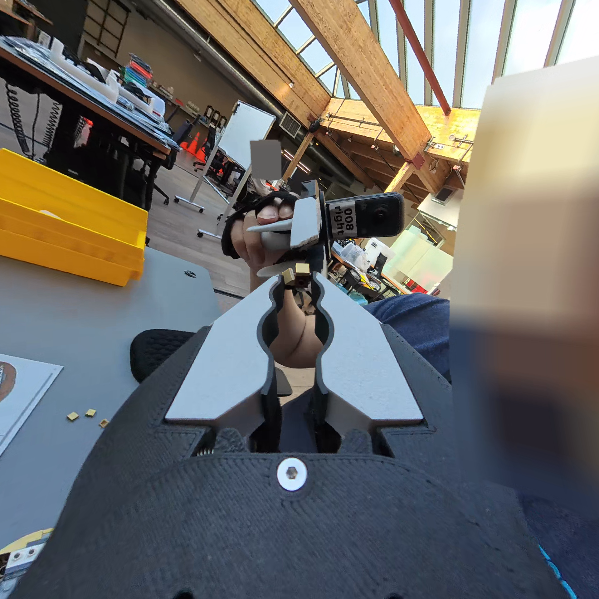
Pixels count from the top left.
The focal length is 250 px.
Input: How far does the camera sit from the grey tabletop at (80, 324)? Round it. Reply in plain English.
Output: Somewhere near 16 inches.
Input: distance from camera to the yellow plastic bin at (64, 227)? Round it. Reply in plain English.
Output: Roughly 16 inches from the viewpoint.
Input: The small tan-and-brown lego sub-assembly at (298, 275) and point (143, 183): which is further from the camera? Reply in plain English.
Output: I'd go with point (143, 183).
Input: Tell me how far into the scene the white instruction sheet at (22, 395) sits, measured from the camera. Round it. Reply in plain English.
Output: The depth is 11 inches.
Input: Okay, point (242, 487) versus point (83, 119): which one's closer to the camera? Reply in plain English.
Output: The nearer one is point (242, 487).
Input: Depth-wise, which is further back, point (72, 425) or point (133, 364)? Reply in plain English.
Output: Point (133, 364) is more distant.
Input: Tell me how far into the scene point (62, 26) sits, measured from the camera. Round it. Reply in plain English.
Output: Approximately 196 inches.
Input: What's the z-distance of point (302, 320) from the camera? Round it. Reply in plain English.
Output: Looks like 18 inches.
